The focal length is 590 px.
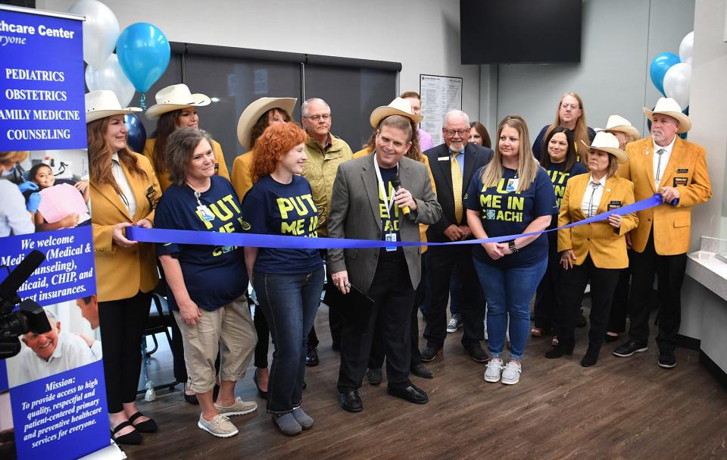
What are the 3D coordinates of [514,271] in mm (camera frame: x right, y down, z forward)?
(897, 247, 3533)

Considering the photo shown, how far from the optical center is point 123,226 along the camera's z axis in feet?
9.12

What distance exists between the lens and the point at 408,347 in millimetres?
3482

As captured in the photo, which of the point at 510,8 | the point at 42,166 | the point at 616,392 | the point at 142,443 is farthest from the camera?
the point at 510,8

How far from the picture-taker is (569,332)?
407 cm

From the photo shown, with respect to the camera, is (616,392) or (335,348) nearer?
(616,392)

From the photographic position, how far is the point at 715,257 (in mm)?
3957

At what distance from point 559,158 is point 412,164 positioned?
1482 millimetres

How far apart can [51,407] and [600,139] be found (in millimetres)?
3348

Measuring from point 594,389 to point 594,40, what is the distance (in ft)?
15.0

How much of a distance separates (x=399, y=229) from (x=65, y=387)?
5.64 ft

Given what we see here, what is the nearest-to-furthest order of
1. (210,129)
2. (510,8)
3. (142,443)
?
(142,443)
(210,129)
(510,8)

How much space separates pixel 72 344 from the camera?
2.32 meters

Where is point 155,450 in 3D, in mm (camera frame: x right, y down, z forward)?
(-1022, 1083, 2924)

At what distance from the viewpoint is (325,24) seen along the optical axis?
243 inches

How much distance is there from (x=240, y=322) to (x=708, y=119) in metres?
3.35

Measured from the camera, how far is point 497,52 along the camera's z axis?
7.08m

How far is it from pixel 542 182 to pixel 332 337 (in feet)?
6.16

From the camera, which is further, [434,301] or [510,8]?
[510,8]

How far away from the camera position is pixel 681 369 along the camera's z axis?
3.88 metres

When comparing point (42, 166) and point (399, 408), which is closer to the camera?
point (42, 166)

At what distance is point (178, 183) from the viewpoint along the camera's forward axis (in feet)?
9.11

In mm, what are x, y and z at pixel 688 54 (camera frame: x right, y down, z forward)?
(2637, -1419, 4824)
